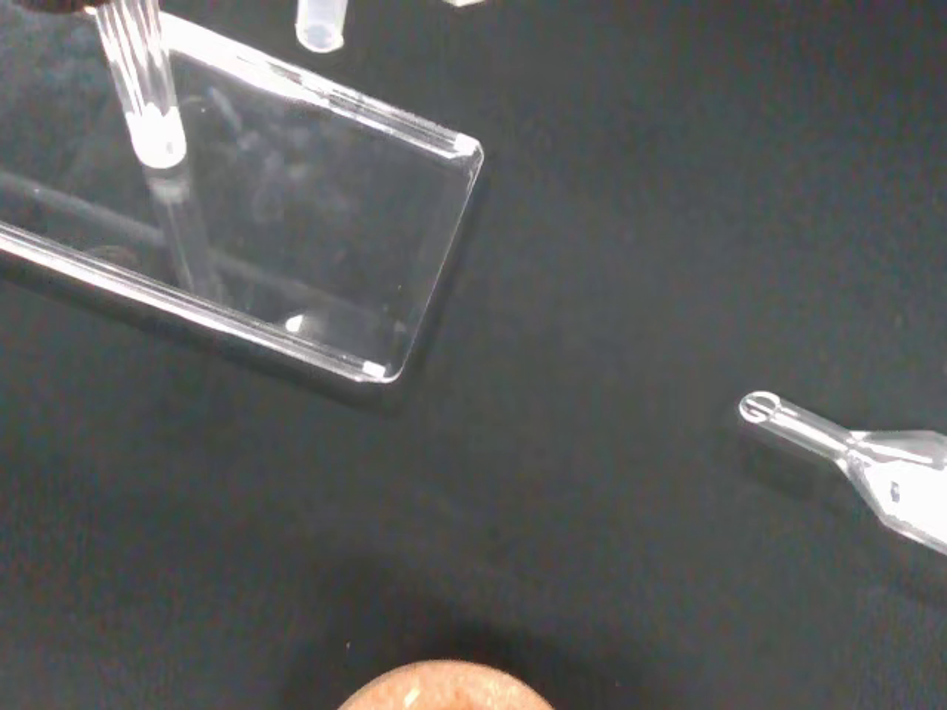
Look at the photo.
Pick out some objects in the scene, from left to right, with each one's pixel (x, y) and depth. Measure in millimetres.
clear glass tube: [136, 52]; 247 mm
clear plastic tray: [308, 218]; 306 mm
clear glass tube: [901, 477]; 314 mm

